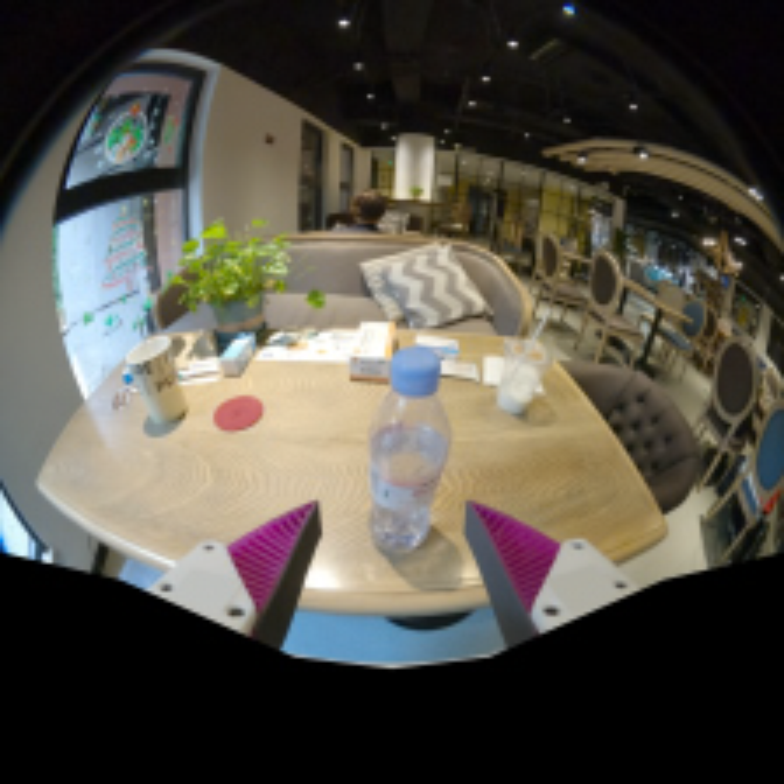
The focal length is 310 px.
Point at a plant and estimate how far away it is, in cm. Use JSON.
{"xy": [232, 274], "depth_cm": 54.1}
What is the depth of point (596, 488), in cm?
36.4
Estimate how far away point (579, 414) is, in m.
0.512
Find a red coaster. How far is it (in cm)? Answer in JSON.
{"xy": [239, 414], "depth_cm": 45.6}
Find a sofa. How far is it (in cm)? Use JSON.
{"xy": [341, 278], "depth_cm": 155.2}
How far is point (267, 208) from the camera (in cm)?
233.1
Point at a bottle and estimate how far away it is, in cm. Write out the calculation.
Location: (411, 456)
Edges: (369, 451), (446, 451)
Size in pixels = 446 - 369 = 77 px
True size ~ 5.6 cm
Depth = focal length * true size / size in pixels = 310 * 5.6 / 77 = 22.5 cm
